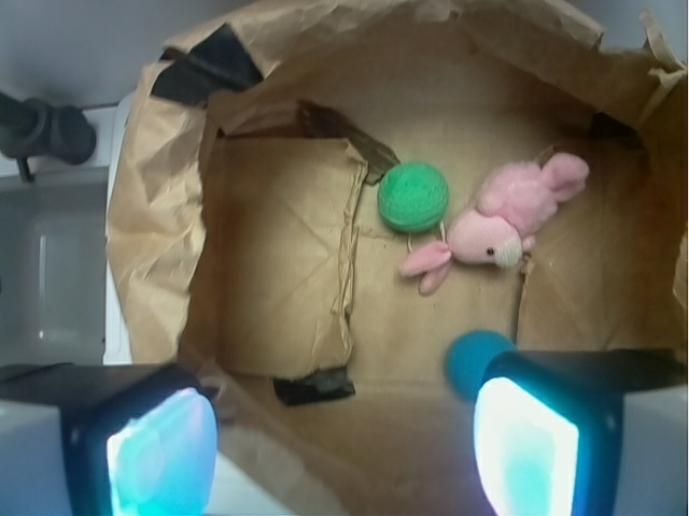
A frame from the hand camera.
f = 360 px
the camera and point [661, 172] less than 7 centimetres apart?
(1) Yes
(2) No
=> 2
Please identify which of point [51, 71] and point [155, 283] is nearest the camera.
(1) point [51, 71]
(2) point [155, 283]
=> 2
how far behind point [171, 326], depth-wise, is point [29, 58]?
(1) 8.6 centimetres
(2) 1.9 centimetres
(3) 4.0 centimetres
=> 1
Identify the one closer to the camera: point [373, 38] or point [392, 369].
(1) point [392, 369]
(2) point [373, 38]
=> 2
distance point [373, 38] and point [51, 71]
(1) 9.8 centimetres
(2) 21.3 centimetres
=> 2
